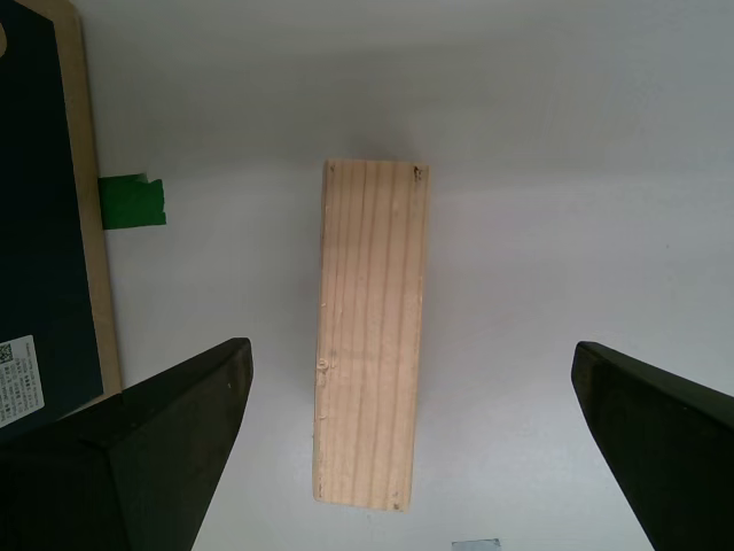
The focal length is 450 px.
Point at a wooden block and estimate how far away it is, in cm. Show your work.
Position in the image: (375, 201)
Edge pixels: (357, 505), (377, 162)
Span in pixels = √((377 - 357)² + (505 - 162)²) = 344 px
Physical span ≈ 12.2 cm
Distance = focal length × physical span / span in pixels = 450 × 12.2 / 344 = 16.0 cm
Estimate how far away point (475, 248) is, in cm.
20.5
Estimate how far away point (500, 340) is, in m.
0.210
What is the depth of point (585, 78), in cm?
19.0
